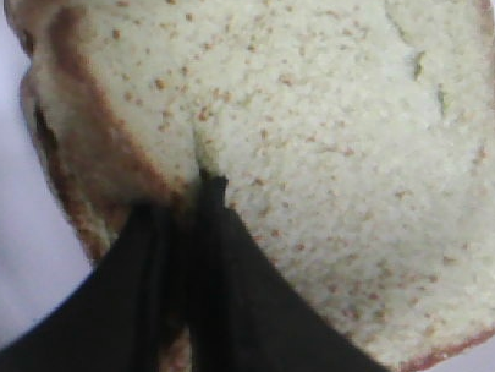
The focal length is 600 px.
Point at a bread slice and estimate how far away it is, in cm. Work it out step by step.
Position in the image: (267, 18)
Edge pixels: (48, 168), (494, 27)
Size in the image = sqrt((494 - 48)^2 + (168 - 27)^2) = 468 px
Real size ≈ 10.9 cm
Distance = focal length * real size / size in the image = 600 * 10.9 / 468 = 14.0 cm
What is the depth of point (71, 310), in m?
0.076
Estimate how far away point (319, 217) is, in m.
0.132
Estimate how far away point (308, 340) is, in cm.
7.1
